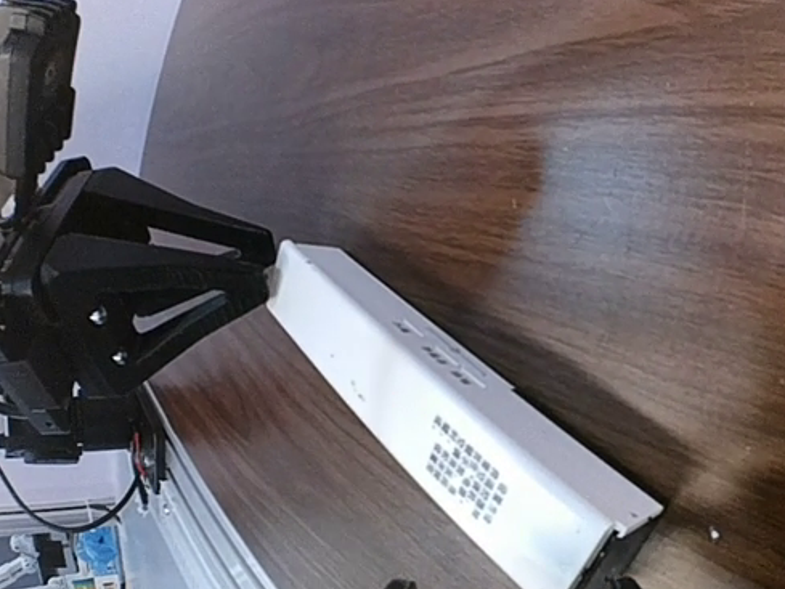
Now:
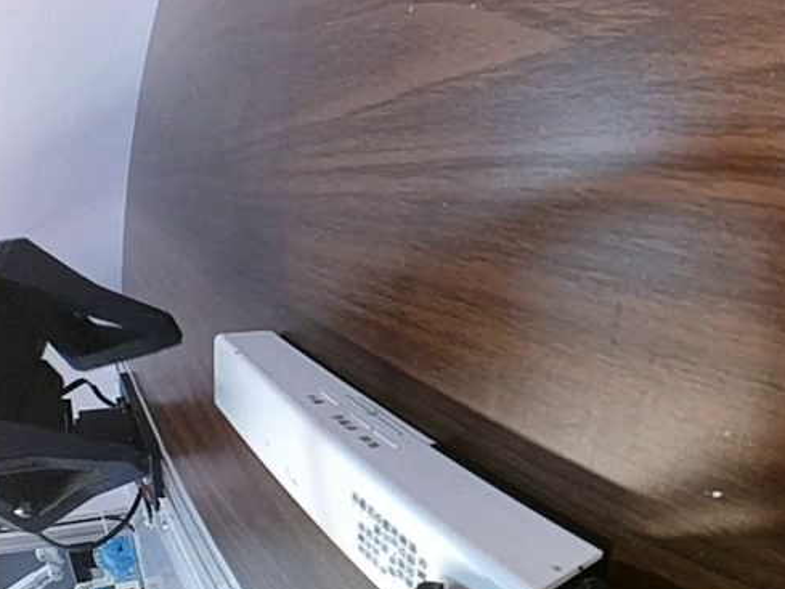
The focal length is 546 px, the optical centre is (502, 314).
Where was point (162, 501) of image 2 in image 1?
[164, 484]
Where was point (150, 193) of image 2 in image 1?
[174, 169]
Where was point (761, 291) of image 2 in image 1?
out of view
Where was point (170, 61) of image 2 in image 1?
[206, 40]
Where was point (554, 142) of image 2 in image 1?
[680, 96]
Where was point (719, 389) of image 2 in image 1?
out of view
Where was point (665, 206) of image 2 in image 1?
[781, 147]
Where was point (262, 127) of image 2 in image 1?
[336, 91]
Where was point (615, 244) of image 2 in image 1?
[738, 177]
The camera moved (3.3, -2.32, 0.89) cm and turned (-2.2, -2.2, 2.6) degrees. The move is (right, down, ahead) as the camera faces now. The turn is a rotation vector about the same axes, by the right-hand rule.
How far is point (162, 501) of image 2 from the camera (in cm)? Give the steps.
Match in image 1: (164, 484)
Lens distortion: too large to triangulate
Estimated depth ≈ 41.5 cm
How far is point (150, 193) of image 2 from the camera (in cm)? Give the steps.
Match in image 1: (174, 169)
Lens distortion: too large to triangulate
Estimated depth ≈ 39.7 cm
